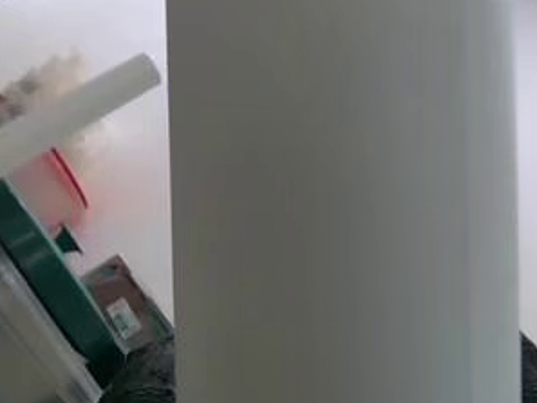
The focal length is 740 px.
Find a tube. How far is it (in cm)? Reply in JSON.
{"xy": [339, 315], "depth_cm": 5.7}
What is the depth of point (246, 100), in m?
0.058
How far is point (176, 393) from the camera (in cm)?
6.5
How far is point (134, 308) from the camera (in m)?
1.152
